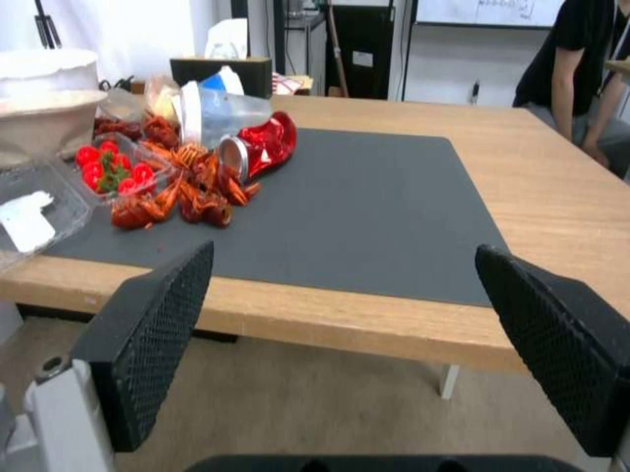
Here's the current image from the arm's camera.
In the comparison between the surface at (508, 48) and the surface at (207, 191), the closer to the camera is the surface at (207, 191).
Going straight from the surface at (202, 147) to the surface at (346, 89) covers 2.48 m.
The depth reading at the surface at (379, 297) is 0.30 m.
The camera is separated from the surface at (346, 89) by 2.77 m.
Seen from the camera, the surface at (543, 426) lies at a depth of 1.03 m.
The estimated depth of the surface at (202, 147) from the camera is 0.49 m.
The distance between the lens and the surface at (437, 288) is 0.31 m.
